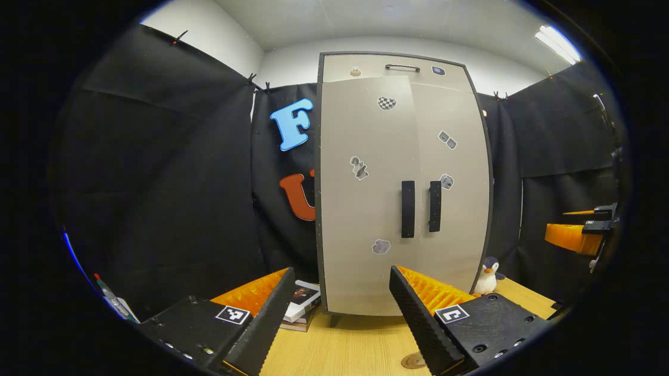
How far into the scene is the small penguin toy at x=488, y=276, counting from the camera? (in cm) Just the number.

52.4

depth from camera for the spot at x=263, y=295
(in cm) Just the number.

9.6

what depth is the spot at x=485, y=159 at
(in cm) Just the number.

42.1

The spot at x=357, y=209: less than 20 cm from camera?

nope

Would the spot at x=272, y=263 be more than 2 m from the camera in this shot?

nope

